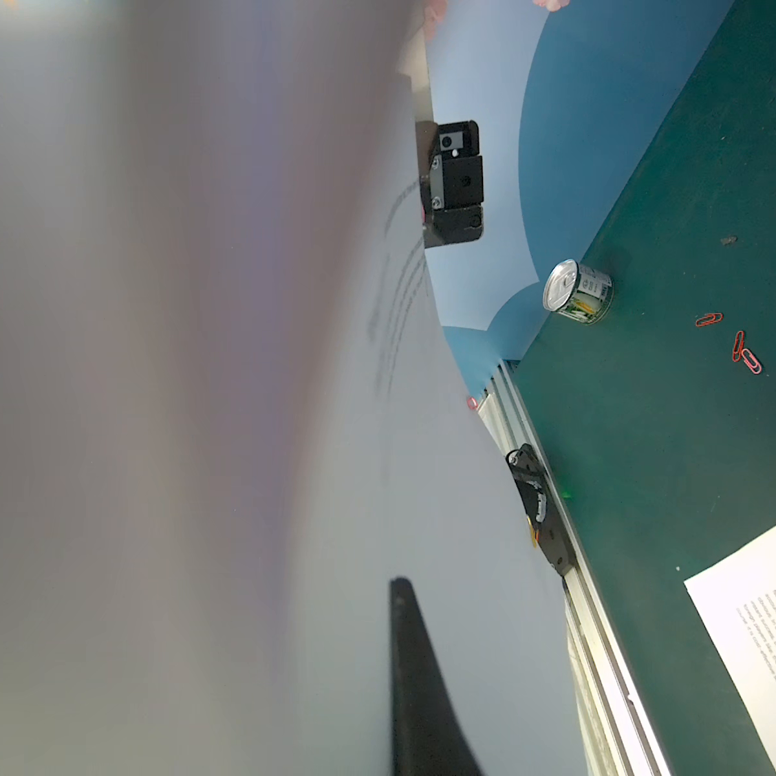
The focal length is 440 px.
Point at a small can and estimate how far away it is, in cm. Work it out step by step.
Location: (580, 286)
Edges: (548, 280), (610, 303)
Size in the image = √((610 − 548)² + (303 − 280)²) = 66 px
True size ≈ 9.1 cm
Distance = focal length × true size ÷ size in the image = 440 × 9.1 ÷ 66 = 60.7 cm
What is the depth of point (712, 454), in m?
0.41
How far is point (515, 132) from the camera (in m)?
0.68
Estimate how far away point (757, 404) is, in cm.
38.4
